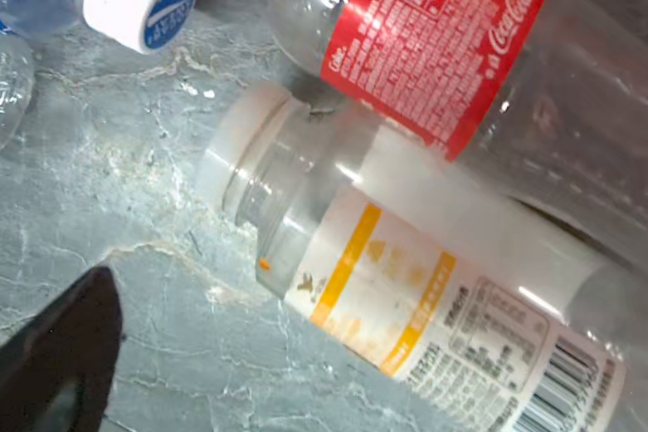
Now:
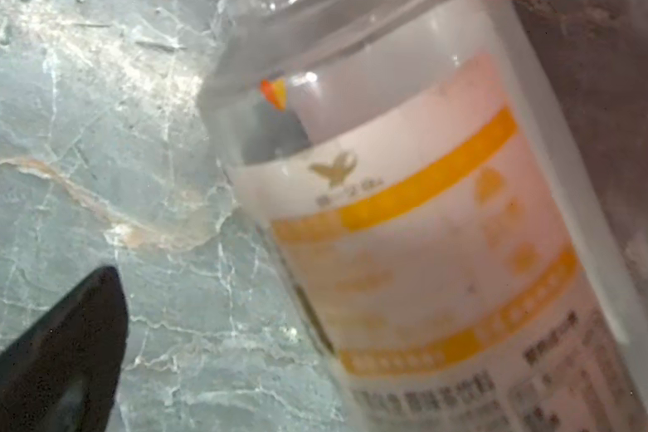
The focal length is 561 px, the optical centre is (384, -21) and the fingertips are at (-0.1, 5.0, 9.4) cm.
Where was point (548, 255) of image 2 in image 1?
[431, 266]
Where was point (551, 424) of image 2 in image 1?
[482, 352]
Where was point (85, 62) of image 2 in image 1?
[196, 175]
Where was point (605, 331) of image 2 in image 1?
[494, 286]
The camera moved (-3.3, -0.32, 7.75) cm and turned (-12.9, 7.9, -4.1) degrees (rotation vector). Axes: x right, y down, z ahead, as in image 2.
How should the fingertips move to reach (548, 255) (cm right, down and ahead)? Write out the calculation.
Same point in image 1: (431, 266)
Lens distortion: small
Corrected for the turn = (431, 266) rotated by (12.9, -7.9, 4.1) degrees = (338, 121)
Shift in x = 338 - 548 = -210 px
Pixels from centre = 338 - 384 = -46 px
Depth = (focal length × move right - pixels from centre × move ahead) / shift = (561 × (-3.3) - (-46) × 7.75) / (-210) = (-1851.3 - (-356.5)) / (-210) = -1494.8 / (-210) = 7.1 cm
Right of the camera ≈ 2.1 cm
Down from the camera ≈ 3.3 cm
From the fingertips = (right, down, depth) - fingertips = (2.1, 3.3, 7.1) - (-0.1, 5.0, 9.4) = (2.2, -1.7, -2.3) cm
Between the fingers? no
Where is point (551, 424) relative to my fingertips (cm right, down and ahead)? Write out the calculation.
Same point in image 1: (482, 352)
Lens distortion: small
Corrected for the turn = (482, 352) rotated by (12.9, -7.9, 4.1) degrees = (378, 191)
Shift in y = 191 - 424 = -233 px
Pixels from centre = 191 - (-21) = 212 px
Depth = (focal length × move down - pixels from centre × move ahead) / shift = (561 × (-0.32) - 212 × 7.75) / (-233) = (-179.52 - 1643) / (-233) = -1822.52 / (-233) = 7.8 cm
Right of the camera ≈ 2.3 cm
Down from the camera ≈ 5.8 cm
From the fingertips = (right, down, depth) - fingertips = (2.3, 5.8, 7.8) - (-0.1, 5.0, 9.4) = (2.4, 0.8, -1.6) cm
Between the fingers? maybe
